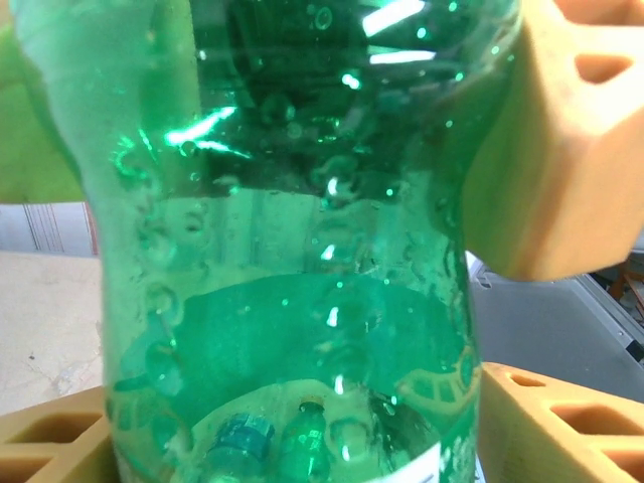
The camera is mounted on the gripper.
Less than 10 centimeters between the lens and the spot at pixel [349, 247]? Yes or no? yes
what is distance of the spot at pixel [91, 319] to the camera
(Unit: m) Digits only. 0.585
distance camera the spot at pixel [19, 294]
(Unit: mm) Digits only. 603
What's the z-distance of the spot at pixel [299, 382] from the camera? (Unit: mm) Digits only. 59
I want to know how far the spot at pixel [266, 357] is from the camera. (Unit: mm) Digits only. 60
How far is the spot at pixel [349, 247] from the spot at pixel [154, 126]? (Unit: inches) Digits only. 1.3
